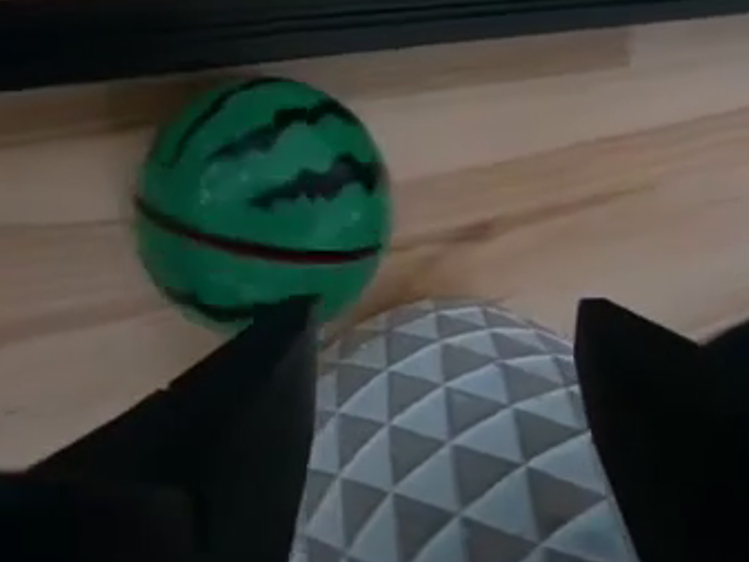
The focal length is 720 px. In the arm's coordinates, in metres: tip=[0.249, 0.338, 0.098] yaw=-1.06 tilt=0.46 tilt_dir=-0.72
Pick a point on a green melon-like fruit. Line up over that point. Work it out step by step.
Green melon-like fruit: at (261, 196)
Where the gripper would land: (303, 241)
Gap right in the image ≈ -0.010 m
Gap up in the image ≈ 0.011 m
Image right, in the arm's axes = (cos(yaw), sin(yaw)) = (cos(-1.06), sin(-1.06)) = (0.489, -0.872)
Image up, in the arm's axes = (-sin(yaw), cos(yaw)) = (0.872, 0.489)
Move = gap right × image right + gap up × image up = -0.010 × (0.489, -0.872) + 0.011 × (0.872, 0.489) = (0.005, 0.014) m
Target = tip + move = (0.249, 0.338) + (0.005, 0.014) = (0.254, 0.352) m
Distance to move = √(0.005² + 0.014²) = 0.015 m
Lined up to begin with (within 0.02 m)? 0.015 < 0.02, so yes
